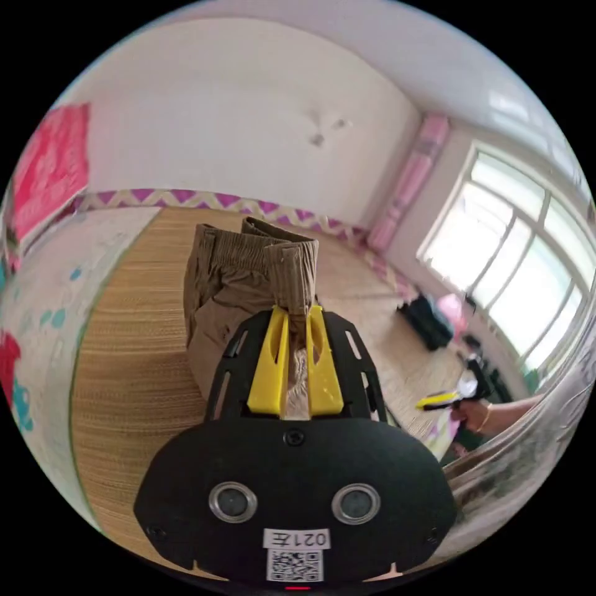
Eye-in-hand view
What's the distance from my viewpoint to pixel 303,461? Roughly is fine. Answer: From the viewpoint of this photo, pixel 303,461 is 0.04 m away.
Range to pixel 287,428? Roughly is fine. Answer: As far as I can tell, pixel 287,428 is 0.05 m from the camera.
Could you estimate how far pixel 238,439 is from the camera? Roughly is fine. Answer: From where the picture was taken, pixel 238,439 is about 0.04 m away.
Please determine how far apart pixel 303,461 and pixel 238,439 are. Roughly is fine. Answer: The direct distance between pixel 303,461 and pixel 238,439 works out to 0.02 m.
